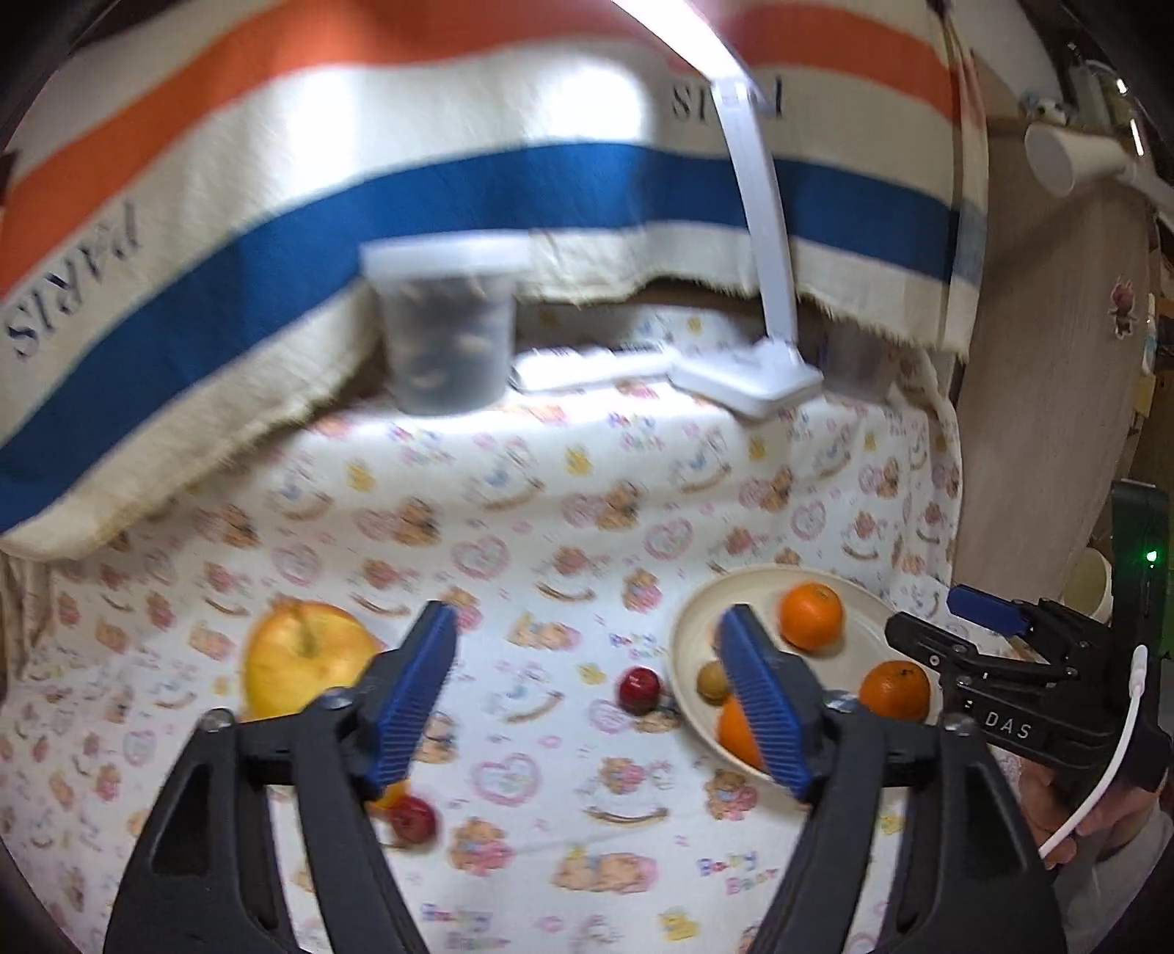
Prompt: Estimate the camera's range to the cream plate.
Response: 277 mm.

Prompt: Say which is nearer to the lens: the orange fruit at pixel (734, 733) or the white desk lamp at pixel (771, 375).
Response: The orange fruit.

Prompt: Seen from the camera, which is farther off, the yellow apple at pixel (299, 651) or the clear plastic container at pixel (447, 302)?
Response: The clear plastic container.

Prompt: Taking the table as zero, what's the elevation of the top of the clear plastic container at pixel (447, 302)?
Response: 245 mm.

